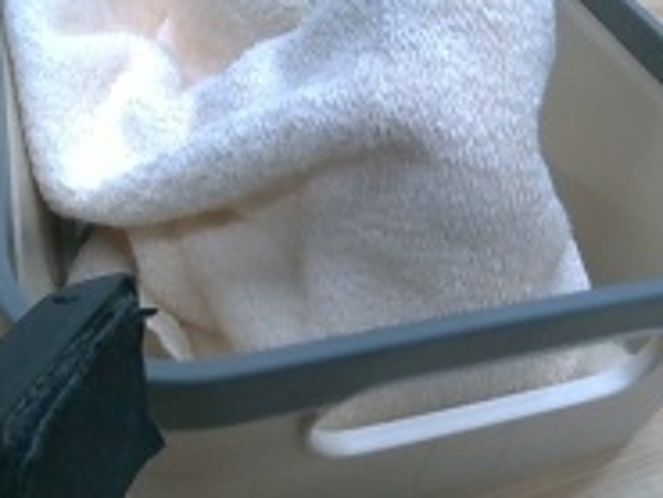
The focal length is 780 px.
<question>How far is it from pixel (134, 338) over to pixel (446, 356) (centimeters)?</question>
<answer>About 7.1 cm.</answer>
<question>Work out how far pixel (195, 166) is from the camera's viewpoint. Report lengths in centimeters.</question>
<answer>About 17.8 cm.</answer>
<question>From the camera's point of view, which is nearer: pixel (102, 395) or pixel (600, 177)?</question>
<answer>Pixel (102, 395).</answer>
<question>How far does the camera sit from pixel (446, 356) (centimeters)?</question>
<answer>About 14.8 cm.</answer>
